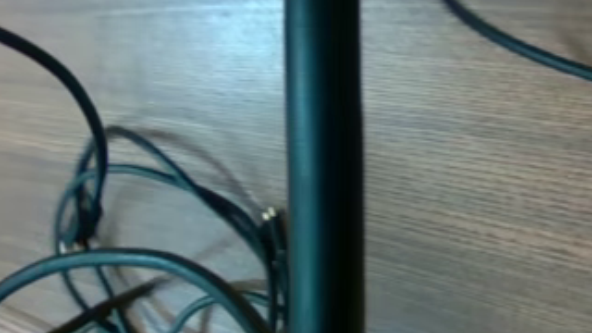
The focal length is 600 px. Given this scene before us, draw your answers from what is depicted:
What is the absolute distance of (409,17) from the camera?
0.284 metres

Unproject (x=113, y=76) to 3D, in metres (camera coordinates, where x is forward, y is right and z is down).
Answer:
(0.391, -0.117, -0.058)

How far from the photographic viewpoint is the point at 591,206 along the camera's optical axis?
25.1 centimetres

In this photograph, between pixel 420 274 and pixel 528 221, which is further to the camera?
pixel 420 274

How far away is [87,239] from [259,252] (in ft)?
0.442

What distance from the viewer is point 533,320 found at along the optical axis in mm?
269

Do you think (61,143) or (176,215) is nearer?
(176,215)

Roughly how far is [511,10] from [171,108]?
8.09 inches

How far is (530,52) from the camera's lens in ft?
0.843

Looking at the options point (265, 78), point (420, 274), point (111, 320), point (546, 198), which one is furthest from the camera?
point (111, 320)

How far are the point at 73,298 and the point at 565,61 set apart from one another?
1.139 ft

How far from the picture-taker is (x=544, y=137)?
258 millimetres

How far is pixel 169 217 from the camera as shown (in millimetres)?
377

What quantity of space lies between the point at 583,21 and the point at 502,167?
2.83 inches

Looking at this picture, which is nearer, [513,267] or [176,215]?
[513,267]

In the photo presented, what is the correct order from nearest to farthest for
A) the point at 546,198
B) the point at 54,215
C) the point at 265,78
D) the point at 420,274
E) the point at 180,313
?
the point at 546,198, the point at 420,274, the point at 265,78, the point at 180,313, the point at 54,215

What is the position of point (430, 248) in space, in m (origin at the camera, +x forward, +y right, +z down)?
(0.291, 0.066, 0.040)

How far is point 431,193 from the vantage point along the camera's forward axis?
28.8 centimetres

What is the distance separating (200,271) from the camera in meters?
0.326

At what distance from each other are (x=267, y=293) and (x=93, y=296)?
0.153 meters

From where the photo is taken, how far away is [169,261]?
1.107ft

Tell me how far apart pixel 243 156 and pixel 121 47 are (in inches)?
4.55

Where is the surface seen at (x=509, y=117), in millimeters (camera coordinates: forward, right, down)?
(265, 97, -22)
